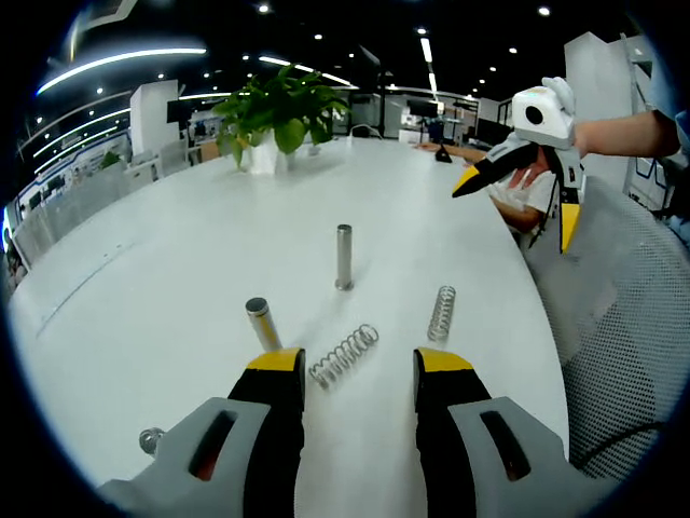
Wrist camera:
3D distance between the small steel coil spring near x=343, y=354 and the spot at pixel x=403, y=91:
6.37 m
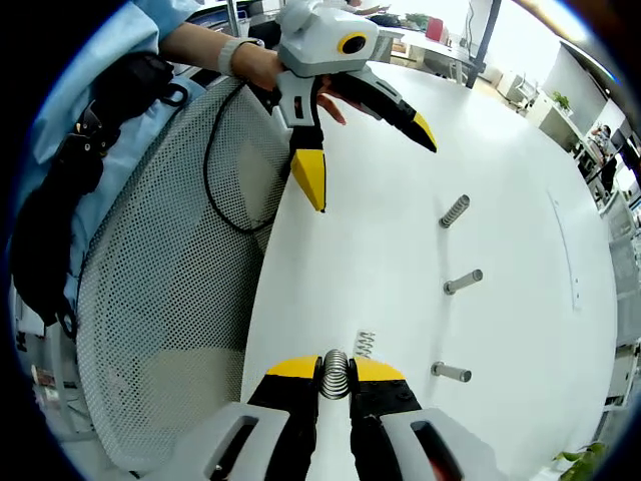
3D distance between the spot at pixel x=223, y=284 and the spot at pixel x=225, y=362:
0.09 m
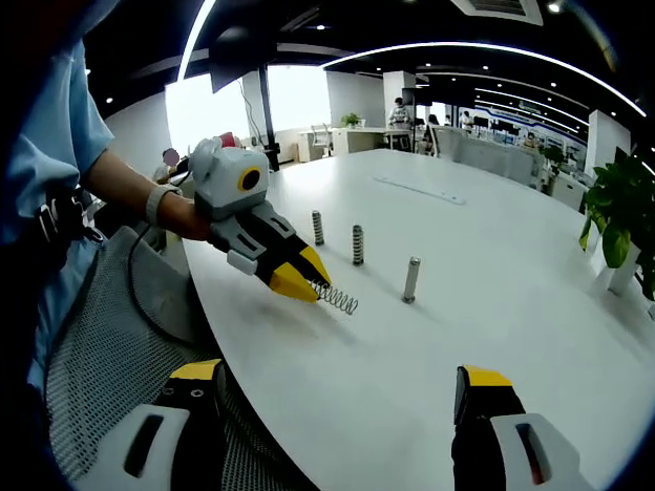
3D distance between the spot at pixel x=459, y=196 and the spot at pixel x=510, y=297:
0.39 m
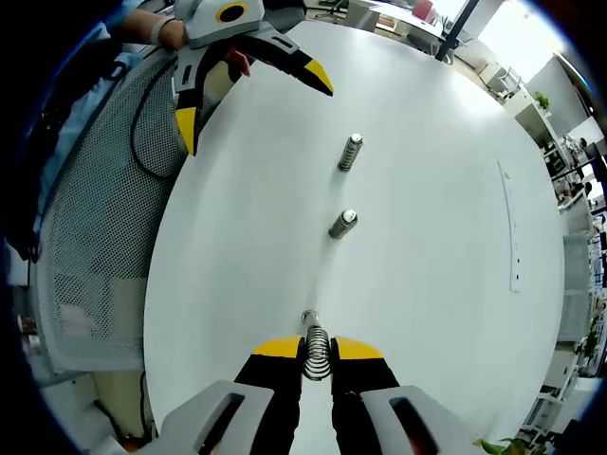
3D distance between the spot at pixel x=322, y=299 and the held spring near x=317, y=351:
0.11 m
